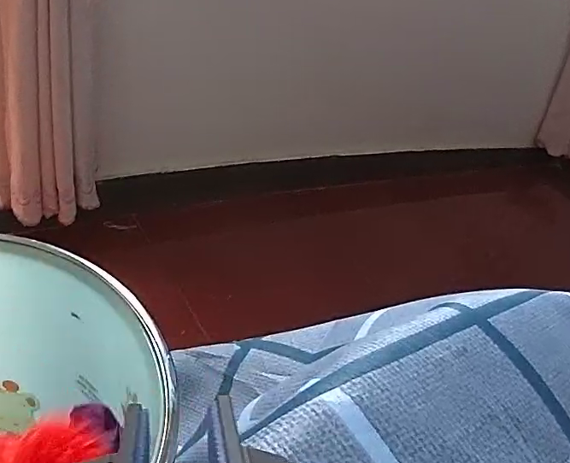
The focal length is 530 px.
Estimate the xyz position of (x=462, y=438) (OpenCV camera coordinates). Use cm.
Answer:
(7.9, 8.4, 20.4)

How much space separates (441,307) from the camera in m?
0.28

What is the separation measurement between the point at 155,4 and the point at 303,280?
2.413 feet

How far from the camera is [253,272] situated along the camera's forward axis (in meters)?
1.28

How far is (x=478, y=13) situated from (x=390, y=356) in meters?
1.73

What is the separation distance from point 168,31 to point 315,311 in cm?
72.4

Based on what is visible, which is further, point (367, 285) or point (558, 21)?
point (558, 21)

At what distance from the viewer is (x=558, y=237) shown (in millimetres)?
1880

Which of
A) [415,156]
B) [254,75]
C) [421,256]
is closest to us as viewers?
[254,75]

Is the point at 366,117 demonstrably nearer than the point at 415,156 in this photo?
Yes

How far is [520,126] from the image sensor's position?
2.14 meters

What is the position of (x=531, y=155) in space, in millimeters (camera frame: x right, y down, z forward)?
(1170, -368, 2267)

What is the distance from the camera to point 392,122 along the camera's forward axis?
5.593 feet

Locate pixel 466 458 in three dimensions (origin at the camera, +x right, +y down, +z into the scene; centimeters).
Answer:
(7.9, 9.0, 19.6)

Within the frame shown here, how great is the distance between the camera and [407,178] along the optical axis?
1883 mm

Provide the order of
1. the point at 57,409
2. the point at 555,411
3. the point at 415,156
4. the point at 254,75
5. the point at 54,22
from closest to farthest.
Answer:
the point at 555,411
the point at 57,409
the point at 54,22
the point at 254,75
the point at 415,156

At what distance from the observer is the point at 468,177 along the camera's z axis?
2086 millimetres

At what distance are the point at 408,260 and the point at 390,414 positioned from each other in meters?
1.32

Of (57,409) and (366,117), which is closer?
(57,409)

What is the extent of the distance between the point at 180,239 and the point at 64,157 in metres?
0.42

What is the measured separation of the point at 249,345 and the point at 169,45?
928 mm

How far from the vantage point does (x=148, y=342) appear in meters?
0.23

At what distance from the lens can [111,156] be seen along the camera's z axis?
122.2 centimetres
